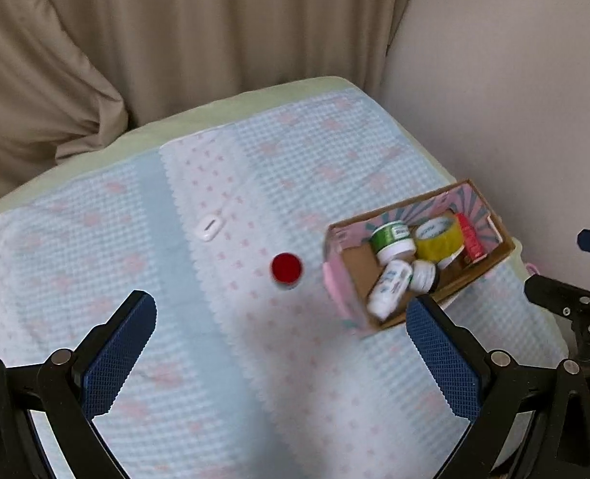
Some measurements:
(1) Along the viewing direction, how far away is pixel (143,250), in millimetres? Reply in plain English.
Solution: It's roughly 499mm from the lens.
(2) Distance from camera to pixel (287,150) minus distance to pixel (452,298): what is it, in millimetres? Reply in plain English.
Solution: 226mm more distance.
(3) quick q: pixel (183,422) farther from cam than pixel (461,107)? Write 1 for yes and 0 for no.
Solution: 0
(4) What distance is pixel (122,38) from the camera at, in millimetres? Reply in plain English.
Solution: About 466mm from the camera.
(5) Estimate the camera's range to pixel (443,179). Give it in millimetres. Reply in plain English.
Solution: The depth is 602mm.
(6) Based on this photo, what's the distance between pixel (122,38) and pixel (461,107), in millimetres? Reply in plain English.
Solution: Close to 871mm.
